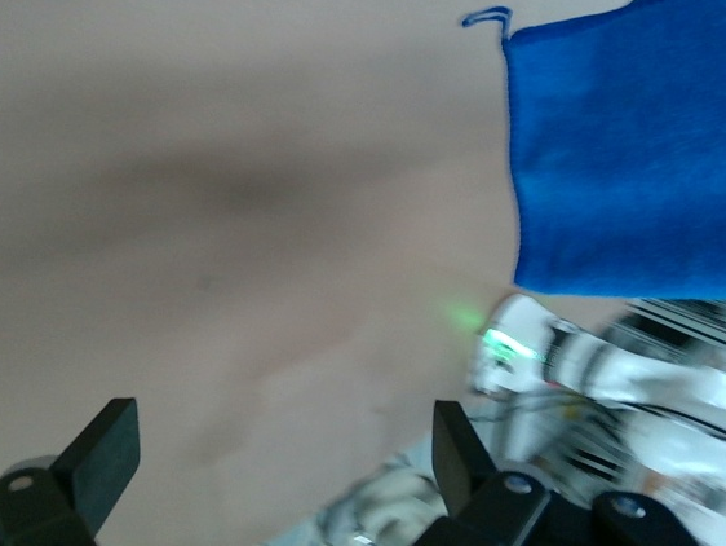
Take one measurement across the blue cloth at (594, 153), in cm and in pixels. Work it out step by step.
Physical span ≈ 14.8 cm
Opposite edges: (594, 16), (594, 294)
Span in the image = 294 - 16 = 278 px
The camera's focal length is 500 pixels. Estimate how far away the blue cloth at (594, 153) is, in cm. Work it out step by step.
Depth = focal length · physical span / span in the image = 500 · 14.8 / 278 = 26.6 cm
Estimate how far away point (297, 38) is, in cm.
57.3
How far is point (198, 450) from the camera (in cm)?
68.2
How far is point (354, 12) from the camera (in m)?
0.61
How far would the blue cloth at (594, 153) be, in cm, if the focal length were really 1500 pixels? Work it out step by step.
Depth = focal length · physical span / span in the image = 1500 · 14.8 / 278 = 79.9 cm
